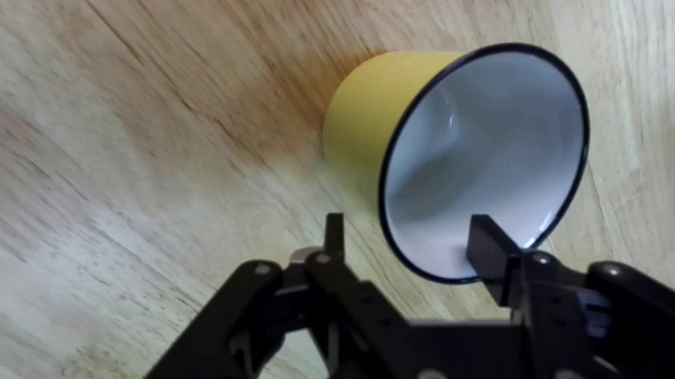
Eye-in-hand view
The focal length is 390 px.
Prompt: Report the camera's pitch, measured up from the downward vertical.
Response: 30 degrees

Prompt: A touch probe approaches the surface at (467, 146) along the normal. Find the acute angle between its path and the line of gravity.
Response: 71 degrees

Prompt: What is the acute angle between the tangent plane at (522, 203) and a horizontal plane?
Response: 69 degrees

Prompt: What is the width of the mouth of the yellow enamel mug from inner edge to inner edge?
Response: 0.093 meters

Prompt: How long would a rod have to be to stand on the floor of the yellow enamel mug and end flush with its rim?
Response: 0.072 meters

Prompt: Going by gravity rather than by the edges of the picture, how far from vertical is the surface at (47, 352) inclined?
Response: 90 degrees

